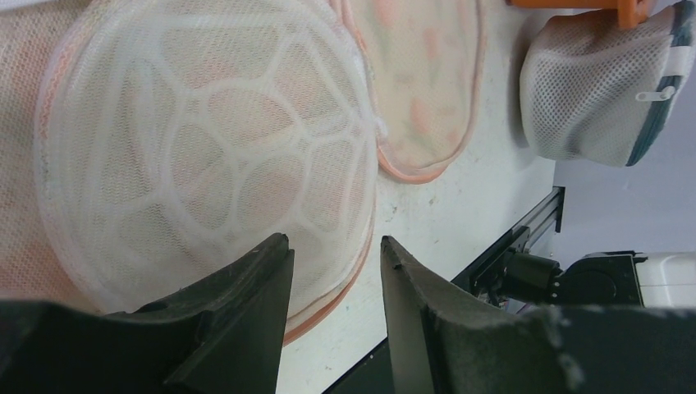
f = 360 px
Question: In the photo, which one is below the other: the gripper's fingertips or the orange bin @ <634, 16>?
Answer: the gripper's fingertips

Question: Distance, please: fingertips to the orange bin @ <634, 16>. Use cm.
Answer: around 32.3 centimeters

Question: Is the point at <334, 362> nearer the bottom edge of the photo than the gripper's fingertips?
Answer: yes

